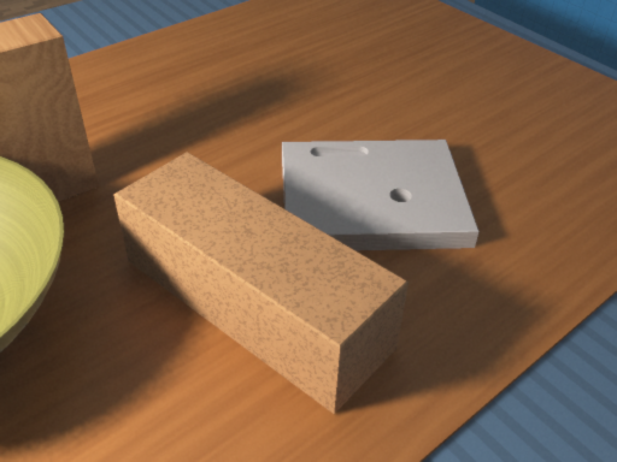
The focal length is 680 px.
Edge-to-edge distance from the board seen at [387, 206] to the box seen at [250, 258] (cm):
1.3
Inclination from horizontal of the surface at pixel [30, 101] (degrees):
90
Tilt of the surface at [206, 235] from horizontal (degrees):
0
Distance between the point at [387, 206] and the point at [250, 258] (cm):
10.3
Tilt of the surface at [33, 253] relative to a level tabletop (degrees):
46
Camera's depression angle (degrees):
43
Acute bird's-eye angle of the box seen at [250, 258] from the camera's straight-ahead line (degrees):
51
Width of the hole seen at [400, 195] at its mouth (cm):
1.2
